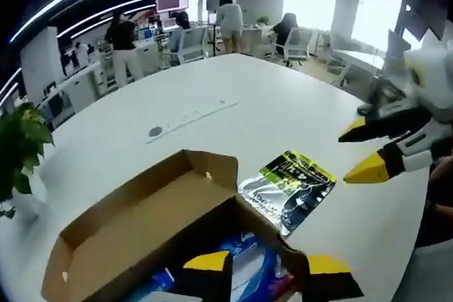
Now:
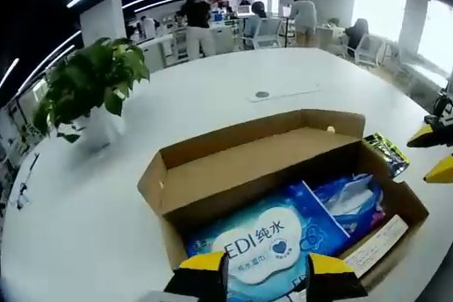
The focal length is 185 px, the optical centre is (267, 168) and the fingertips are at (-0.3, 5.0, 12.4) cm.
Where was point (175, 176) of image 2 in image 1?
[78, 259]
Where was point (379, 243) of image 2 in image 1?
out of view
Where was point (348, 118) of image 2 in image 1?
[222, 163]
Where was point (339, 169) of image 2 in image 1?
[226, 229]
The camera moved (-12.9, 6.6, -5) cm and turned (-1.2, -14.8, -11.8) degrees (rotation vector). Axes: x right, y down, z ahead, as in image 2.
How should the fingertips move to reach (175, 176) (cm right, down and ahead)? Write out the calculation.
Same point in image 1: (78, 259)
Lens distortion: too large to triangulate
Depth by eye ≈ 25.8 cm
Right of the camera ≈ -14.2 cm
Down from the camera ≈ 1.1 cm
From the fingertips = (right, down, depth) - fingertips = (-14.2, 1.1, 25.8) - (-0.3, 5.0, 12.4) = (-13.9, -3.9, 13.4) cm
Between the fingers? no
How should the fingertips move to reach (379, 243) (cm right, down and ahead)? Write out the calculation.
Same point in image 1: out of view, so can't triangulate
Depth by eye ≈ 17.3 cm
Right of the camera ≈ 13.0 cm
Down from the camera ≈ 8.6 cm
From the fingertips = (right, down, depth) - fingertips = (13.0, 8.6, 17.3) - (-0.3, 5.0, 12.4) = (13.3, 3.6, 4.9) cm
Between the fingers? no
